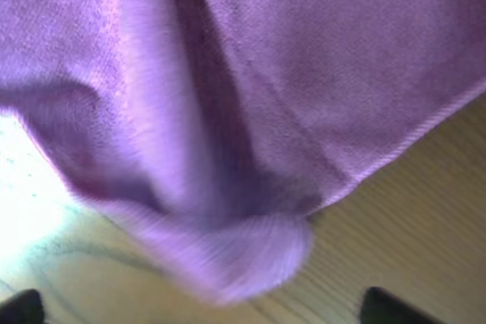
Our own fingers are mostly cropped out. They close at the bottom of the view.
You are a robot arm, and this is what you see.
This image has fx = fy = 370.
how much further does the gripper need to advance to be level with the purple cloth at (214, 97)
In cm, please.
11.1 cm
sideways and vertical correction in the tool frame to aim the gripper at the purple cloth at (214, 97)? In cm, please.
right by 0.8 cm, then up by 3.3 cm
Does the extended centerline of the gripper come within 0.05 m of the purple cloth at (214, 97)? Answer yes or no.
yes
